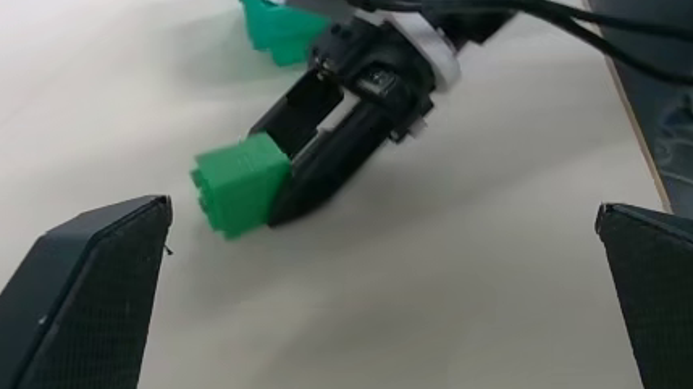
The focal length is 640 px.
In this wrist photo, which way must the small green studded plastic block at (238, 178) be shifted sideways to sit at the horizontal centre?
right
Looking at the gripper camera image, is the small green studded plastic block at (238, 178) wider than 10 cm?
nope
